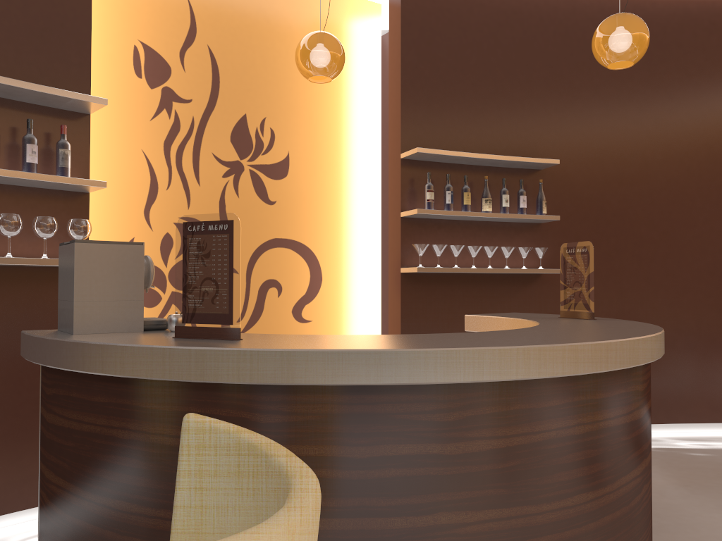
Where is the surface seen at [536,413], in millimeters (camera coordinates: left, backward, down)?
(-537, -1915, 440)

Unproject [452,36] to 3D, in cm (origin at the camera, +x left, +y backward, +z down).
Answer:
(-72, -495, -185)

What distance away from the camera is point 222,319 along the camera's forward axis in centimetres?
204

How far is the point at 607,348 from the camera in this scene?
2.01 meters

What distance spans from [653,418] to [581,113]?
8.74 ft

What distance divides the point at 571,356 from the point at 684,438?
160 inches

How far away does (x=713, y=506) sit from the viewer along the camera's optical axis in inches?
142

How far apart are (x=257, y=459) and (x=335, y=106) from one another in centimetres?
455

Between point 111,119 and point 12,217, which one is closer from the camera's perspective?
point 12,217

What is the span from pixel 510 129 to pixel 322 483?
3995 mm

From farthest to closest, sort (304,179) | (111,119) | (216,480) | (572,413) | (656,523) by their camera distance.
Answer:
(304,179), (111,119), (656,523), (572,413), (216,480)

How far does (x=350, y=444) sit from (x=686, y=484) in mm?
3219

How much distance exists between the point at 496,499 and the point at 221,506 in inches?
38.6

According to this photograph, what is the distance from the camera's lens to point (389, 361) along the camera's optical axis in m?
1.74

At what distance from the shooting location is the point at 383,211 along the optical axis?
625 cm

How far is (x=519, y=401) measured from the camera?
6.20ft

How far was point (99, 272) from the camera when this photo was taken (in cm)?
228

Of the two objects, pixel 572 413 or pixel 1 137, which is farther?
pixel 1 137

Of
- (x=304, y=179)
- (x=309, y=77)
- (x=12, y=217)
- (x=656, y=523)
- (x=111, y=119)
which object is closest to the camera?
(x=12, y=217)

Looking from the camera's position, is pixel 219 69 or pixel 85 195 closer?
pixel 85 195

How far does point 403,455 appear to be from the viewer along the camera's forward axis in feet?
5.86

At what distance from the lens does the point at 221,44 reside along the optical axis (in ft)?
15.7

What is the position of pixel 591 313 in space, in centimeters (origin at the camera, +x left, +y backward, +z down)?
(-120, -327, 22)
